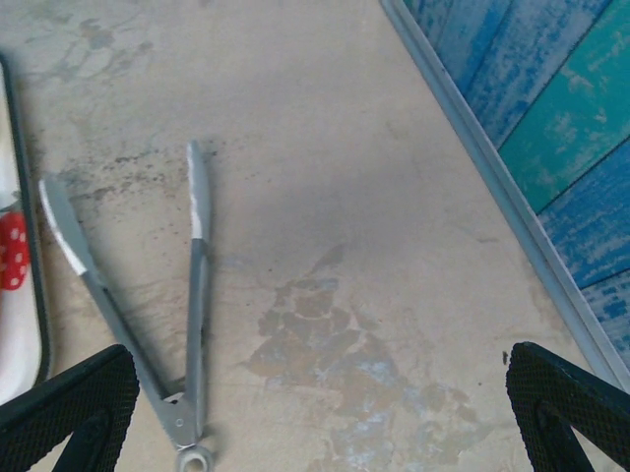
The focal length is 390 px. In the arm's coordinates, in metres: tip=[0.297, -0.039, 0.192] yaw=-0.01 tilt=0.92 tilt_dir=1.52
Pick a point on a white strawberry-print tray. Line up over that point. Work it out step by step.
White strawberry-print tray: pixel (23, 333)
Where the gripper would land: (306, 395)
Offset right in the picture ≈ -0.199 m
Offset up in the picture ≈ 0.038 m
Picture right, in the arm's axes = (cos(yaw), sin(yaw)) = (cos(-0.01), sin(-0.01)) = (1.000, -0.010)
Picture up, in the arm's axes = (-sin(yaw), cos(yaw)) = (0.010, 1.000)
Move = offset right × picture right + offset up × picture up = -0.199 × (1.000, -0.010) + 0.038 × (0.010, 1.000) = (-0.199, 0.040) m
Goal = tip + move = (0.297, -0.039) + (-0.199, 0.040) = (0.098, 0.001) m
Distance to move = √((-0.199)² + 0.040²) = 0.203 m
Already lined up (within 0.02 m)? 0.203 ≥ 0.02, so no
